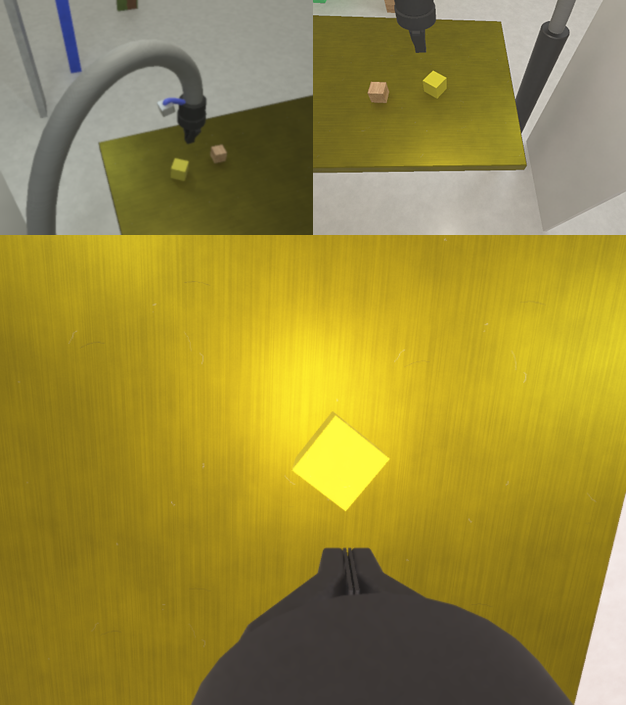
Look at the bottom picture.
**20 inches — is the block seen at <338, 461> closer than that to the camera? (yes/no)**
yes

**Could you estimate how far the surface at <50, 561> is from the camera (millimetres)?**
about 280 millimetres

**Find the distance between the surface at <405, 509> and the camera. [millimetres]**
about 269 millimetres

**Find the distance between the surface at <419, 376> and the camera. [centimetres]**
about 25 centimetres

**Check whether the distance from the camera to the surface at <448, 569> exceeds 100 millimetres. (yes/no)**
yes

